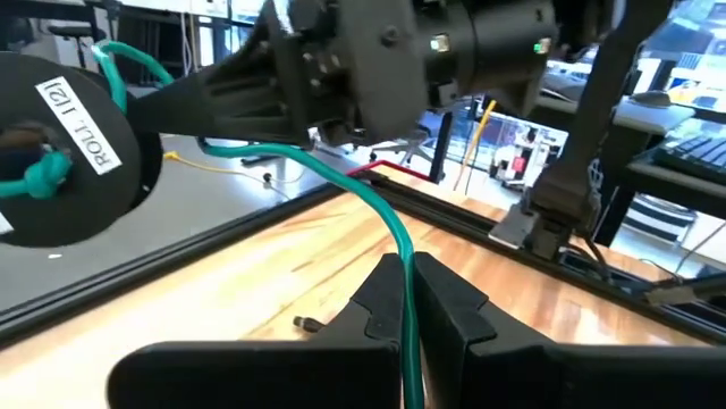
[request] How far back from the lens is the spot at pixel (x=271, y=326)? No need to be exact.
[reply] 40 centimeters
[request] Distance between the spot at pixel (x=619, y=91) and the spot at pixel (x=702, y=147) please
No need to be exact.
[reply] 58 centimeters
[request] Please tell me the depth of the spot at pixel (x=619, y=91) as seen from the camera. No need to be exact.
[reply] 42 centimeters
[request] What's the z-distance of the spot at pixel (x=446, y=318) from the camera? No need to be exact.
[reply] 7 centimeters
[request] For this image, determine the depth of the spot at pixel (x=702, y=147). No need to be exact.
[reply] 80 centimeters
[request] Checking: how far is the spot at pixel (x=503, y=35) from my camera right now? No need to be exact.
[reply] 18 centimeters
